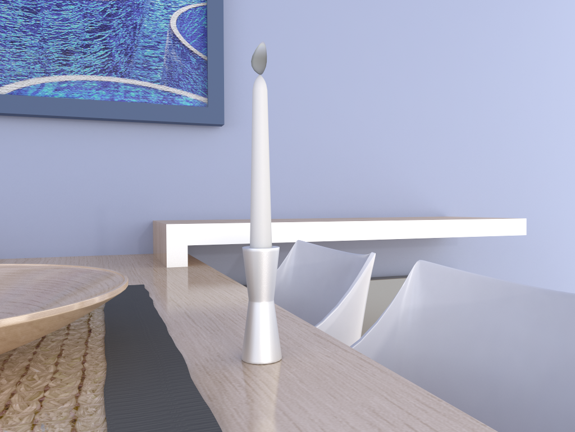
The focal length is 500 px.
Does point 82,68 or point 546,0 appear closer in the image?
point 82,68

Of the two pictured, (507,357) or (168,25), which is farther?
(168,25)

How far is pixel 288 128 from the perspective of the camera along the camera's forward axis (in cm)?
200

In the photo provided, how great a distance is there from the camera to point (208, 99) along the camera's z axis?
71.8 inches

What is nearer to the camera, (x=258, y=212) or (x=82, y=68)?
(x=258, y=212)

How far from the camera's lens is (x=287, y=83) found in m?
2.00

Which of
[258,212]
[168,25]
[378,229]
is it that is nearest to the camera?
[258,212]

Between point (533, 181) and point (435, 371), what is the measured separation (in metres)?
1.93

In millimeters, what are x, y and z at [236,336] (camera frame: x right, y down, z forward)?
(-67, 156, 648)

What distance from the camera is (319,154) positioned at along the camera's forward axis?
2.05m

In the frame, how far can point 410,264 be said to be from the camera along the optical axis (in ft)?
7.24

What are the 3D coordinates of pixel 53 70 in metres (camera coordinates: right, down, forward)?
(-0.78, -0.48, 1.65)

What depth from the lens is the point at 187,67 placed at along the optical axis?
5.90 feet

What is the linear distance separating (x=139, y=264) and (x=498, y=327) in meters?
1.07

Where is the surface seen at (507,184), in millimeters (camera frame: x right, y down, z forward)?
(1052, -149, 2383)

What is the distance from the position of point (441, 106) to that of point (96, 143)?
4.85 feet

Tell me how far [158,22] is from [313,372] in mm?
1589

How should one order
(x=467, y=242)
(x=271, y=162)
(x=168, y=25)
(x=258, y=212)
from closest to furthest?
(x=258, y=212), (x=168, y=25), (x=271, y=162), (x=467, y=242)

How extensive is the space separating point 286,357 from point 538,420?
36 centimetres

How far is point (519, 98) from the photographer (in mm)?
2401

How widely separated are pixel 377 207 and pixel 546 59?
1.19 metres

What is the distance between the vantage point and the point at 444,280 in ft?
2.73

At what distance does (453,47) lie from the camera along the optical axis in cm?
227
